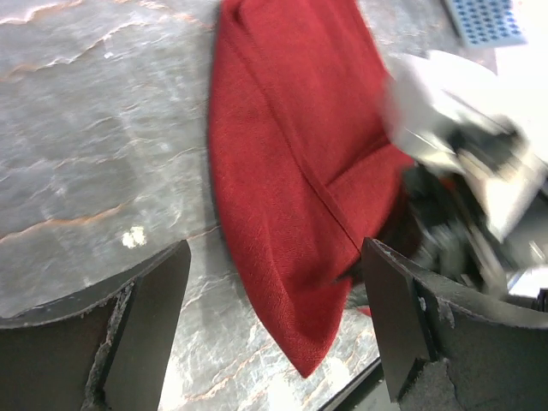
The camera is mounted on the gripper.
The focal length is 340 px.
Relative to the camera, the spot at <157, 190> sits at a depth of 18.9 cm.
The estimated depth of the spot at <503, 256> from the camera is 15.3 cm.
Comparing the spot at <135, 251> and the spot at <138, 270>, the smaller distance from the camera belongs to the spot at <138, 270>.
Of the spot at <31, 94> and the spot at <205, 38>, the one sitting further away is the spot at <205, 38>.
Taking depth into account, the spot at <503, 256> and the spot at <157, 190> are 17.9 cm apart.
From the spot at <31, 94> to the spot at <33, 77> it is 0.8 cm.
